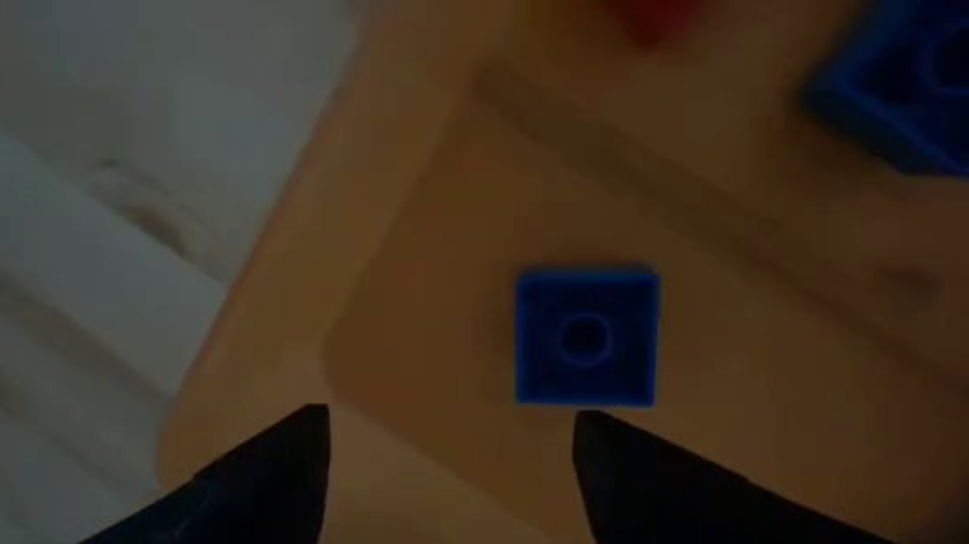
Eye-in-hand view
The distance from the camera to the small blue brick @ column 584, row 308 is 13.6 cm.
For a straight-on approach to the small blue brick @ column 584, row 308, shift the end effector 3.1 cm to the right and 1.2 cm up.
